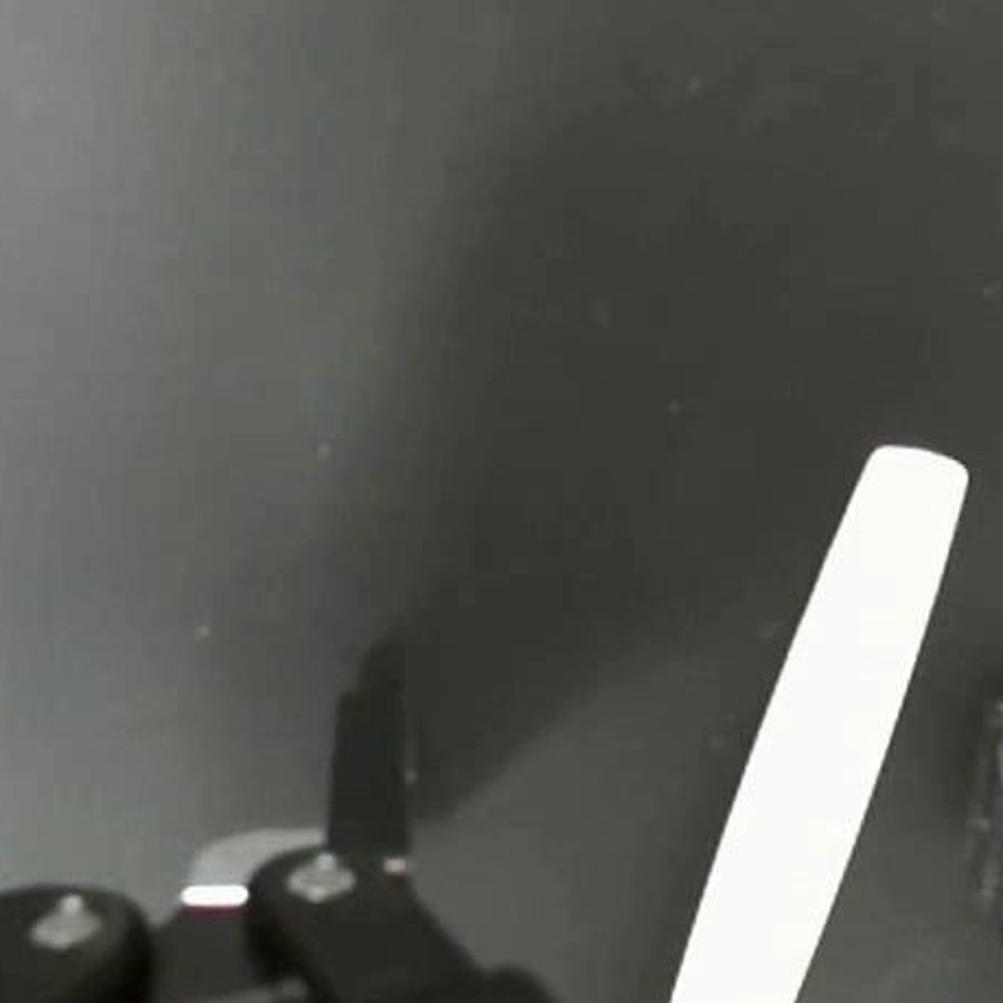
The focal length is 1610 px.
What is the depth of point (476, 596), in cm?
16.6
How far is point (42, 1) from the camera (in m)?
0.14
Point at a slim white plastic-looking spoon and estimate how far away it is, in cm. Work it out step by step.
Position in the image: (809, 780)
Endpoints: (745, 772), (865, 814)
Apparent span = √((865 - 745)² + (814 - 772)²) = 127 px
Real span ≈ 1.4 cm
Distance = focal length × real span / apparent span = 1610 × 1.4 / 127 = 17.7 cm
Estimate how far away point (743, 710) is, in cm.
17.1
